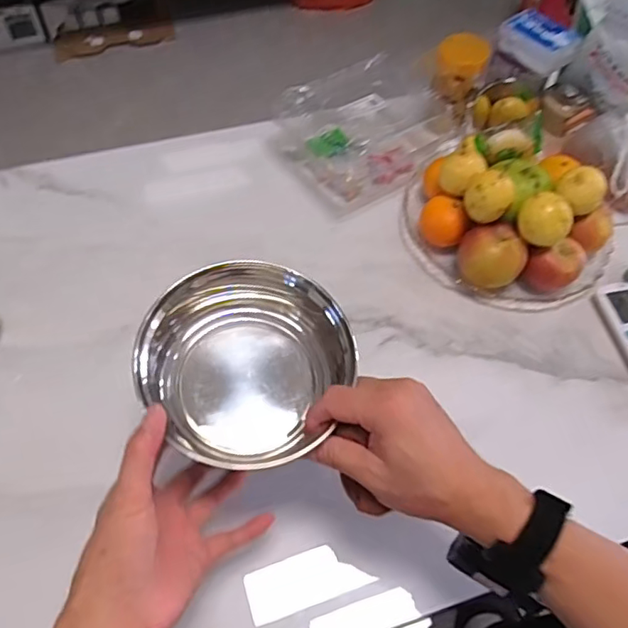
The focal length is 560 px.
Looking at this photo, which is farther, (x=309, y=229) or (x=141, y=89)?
(x=141, y=89)

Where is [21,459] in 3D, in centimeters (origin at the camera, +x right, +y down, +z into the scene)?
(-30.8, 15.3, 59.3)

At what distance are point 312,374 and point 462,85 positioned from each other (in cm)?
48.5

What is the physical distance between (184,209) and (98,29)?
1113 mm

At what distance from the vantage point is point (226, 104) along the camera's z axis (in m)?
1.43

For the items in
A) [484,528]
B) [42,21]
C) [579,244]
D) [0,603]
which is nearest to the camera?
[484,528]

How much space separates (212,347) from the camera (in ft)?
1.55

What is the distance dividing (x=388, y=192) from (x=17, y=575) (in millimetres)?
593

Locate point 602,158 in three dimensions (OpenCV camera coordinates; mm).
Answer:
(367, -197, 715)

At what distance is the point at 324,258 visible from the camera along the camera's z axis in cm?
67.8

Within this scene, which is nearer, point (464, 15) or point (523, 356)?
point (523, 356)

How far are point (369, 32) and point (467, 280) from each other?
129.6 centimetres

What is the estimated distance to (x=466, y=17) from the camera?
1.73 meters

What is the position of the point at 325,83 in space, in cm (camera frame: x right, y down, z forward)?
(1.5, -30.2, 73.7)

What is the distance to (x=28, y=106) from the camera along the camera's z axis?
1333 millimetres

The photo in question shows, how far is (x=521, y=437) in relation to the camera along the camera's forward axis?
60.2 centimetres

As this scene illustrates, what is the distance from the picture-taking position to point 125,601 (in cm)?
34.1

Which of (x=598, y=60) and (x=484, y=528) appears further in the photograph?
(x=598, y=60)

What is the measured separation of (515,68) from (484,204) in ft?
0.83

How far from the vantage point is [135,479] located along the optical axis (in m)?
0.36

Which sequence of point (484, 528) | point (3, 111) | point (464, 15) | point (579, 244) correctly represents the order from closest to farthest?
1. point (484, 528)
2. point (579, 244)
3. point (3, 111)
4. point (464, 15)

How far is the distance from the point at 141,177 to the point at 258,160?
0.517ft

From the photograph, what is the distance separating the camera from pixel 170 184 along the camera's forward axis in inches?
29.17
